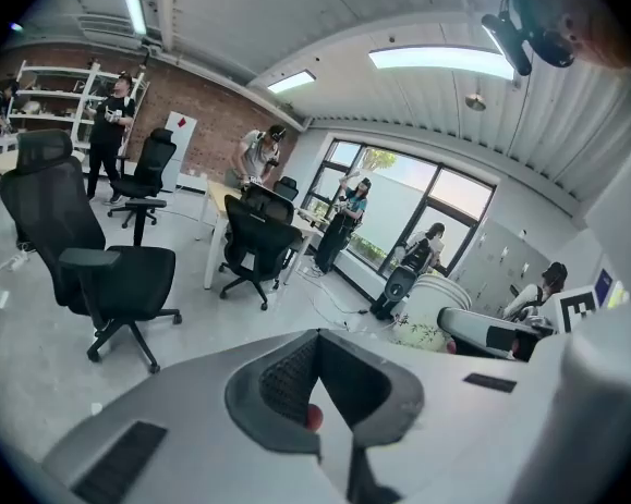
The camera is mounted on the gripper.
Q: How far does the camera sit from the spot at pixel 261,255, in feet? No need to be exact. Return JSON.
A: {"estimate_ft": 4}
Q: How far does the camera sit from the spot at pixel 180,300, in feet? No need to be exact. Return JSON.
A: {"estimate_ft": 3}
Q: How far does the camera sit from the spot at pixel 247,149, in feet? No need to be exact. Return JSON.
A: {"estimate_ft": 5}
